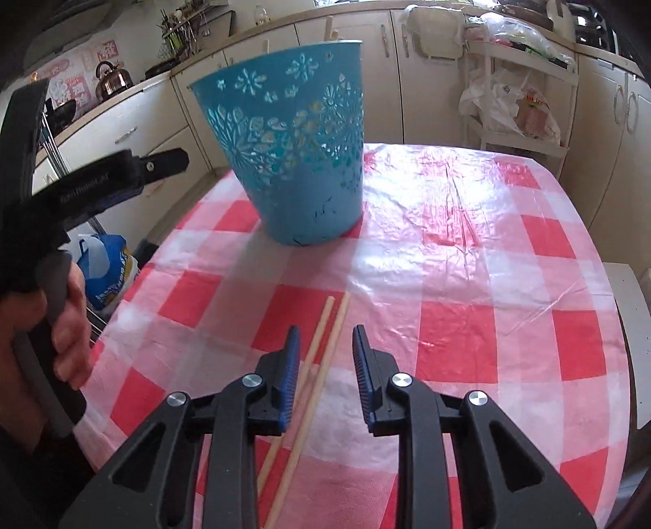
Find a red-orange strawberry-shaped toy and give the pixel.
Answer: Red-orange strawberry-shaped toy not visible
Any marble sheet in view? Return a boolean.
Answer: False
